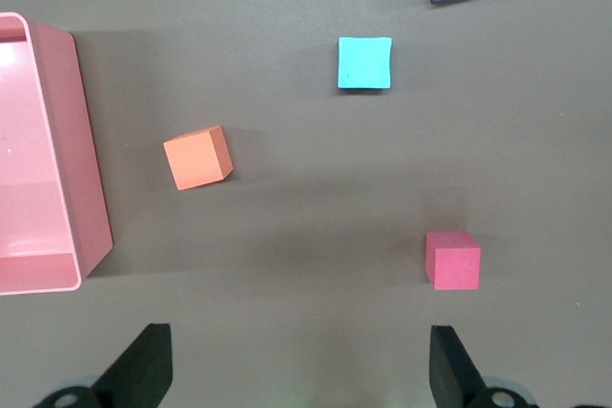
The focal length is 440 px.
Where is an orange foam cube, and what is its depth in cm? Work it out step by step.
Pixel: (199, 159)
Opposite edges: (170, 166), (228, 150)
Apparent size = √((228 - 170)² + (166 - 150)²) = 60 px
Physical size ≈ 7.6 cm
Distance = focal length × physical size / apparent size = 440 × 7.6 / 60 = 55.7 cm
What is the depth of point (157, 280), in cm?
63.7
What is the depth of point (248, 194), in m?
0.609
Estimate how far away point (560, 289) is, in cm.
64.1
